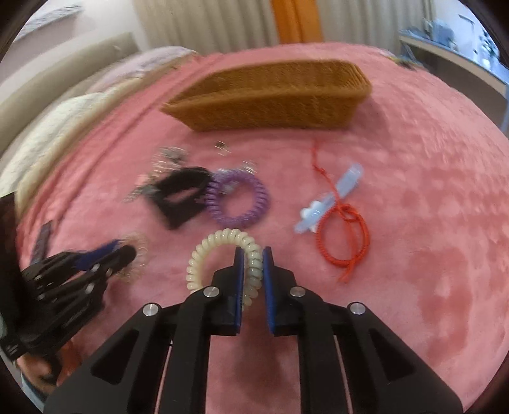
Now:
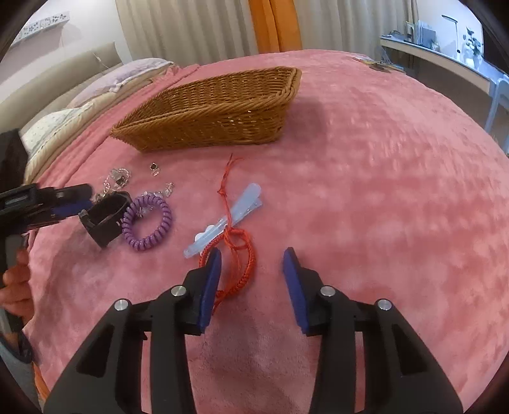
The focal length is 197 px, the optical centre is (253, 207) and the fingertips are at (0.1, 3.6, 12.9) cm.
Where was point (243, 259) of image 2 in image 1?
[357, 230]
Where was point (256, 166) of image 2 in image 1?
[340, 149]
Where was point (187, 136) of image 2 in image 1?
[258, 116]
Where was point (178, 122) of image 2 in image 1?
[253, 100]
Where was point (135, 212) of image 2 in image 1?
[218, 189]
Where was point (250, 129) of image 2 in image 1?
[329, 114]
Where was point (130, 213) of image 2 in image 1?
[217, 189]
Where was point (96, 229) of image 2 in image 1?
[173, 206]
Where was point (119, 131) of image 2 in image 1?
[176, 106]
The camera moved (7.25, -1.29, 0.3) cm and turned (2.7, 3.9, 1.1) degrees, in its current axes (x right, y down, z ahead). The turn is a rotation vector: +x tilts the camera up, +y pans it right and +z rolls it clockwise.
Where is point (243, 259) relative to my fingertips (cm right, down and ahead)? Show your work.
In image 1: (357, 230)
Lens distortion: too large to triangulate
Estimated depth: about 12.7 cm
Right of the camera: about -0.7 cm
Down from the camera: about 3.5 cm
From the fingertips = (right, down, depth) - fingertips = (-0.7, 3.5, 12.7) - (0.1, 3.6, 12.9) = (-0.8, -0.1, -0.2) cm
Between the fingers? yes
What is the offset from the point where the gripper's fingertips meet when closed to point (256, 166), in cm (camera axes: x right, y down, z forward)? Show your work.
In image 1: (340, 149)
Lens distortion: too large to triangulate
Estimated depth: about 19.0 cm
Right of the camera = (x - centre x) * depth / focal length = (256 - 253) * 19.0 / 197 = 0.3 cm
Down from the camera = (y - centre y) * depth / focal length = (166 - 207) * 19.0 / 197 = -4.0 cm
From the fingertips = (right, down, depth) - fingertips = (0.3, -4.0, 19.0) - (0.1, 3.6, 12.9) = (0.2, -7.6, 6.1) cm
Between the fingers? no
